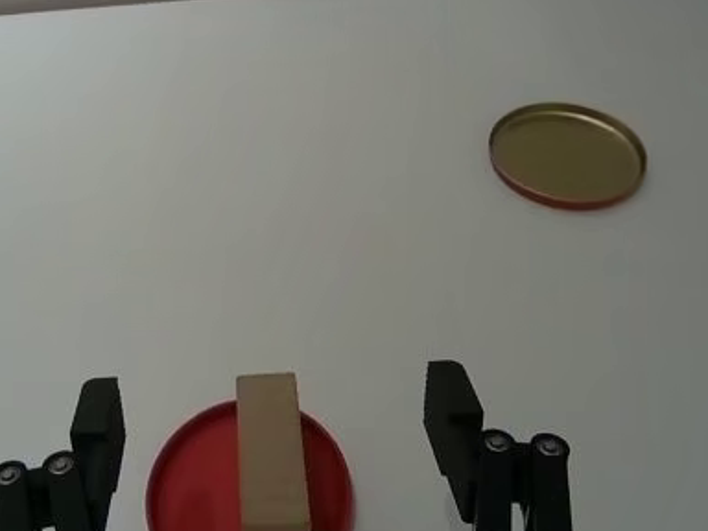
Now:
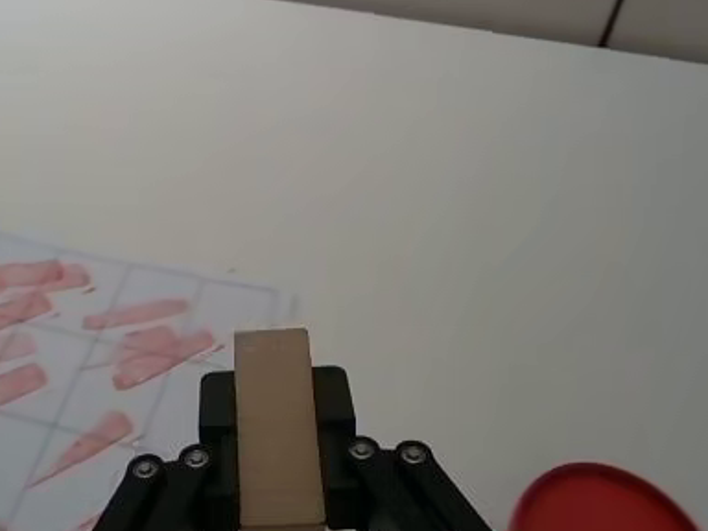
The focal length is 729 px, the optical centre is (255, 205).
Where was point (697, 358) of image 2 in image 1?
[374, 274]
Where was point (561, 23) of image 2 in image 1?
out of view
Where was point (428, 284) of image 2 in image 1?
[107, 268]
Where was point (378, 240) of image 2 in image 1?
[58, 235]
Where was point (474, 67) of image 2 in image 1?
[164, 40]
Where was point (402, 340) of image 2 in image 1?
[78, 331]
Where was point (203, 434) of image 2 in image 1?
on the gripper
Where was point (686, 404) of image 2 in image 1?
[361, 323]
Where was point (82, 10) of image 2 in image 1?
out of view
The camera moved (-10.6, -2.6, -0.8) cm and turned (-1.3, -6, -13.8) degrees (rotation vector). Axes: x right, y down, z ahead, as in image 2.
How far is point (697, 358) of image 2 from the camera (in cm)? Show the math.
Same point in image 1: (374, 274)
Lens distortion: small
With the camera's turn undone = (374, 274) rotated by (1.3, 6, 13.8) degrees = (434, 295)
Disparity in x = 434 - 697 = -263 px
Pixels from centre = 434 - 255 = 179 px
Depth = (focal length × move right - pixels from centre × move ahead) / disparity = (729 × (-10.6) - 179 × (-0.8)) / (-263) = (-7727.4 - (-143.2)) / (-263) = -7584.2 / (-263) = 28.8 cm
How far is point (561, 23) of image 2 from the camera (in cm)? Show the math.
Same point in image 1: out of view, so can't triangulate
Depth by eye ≈ 41.5 cm
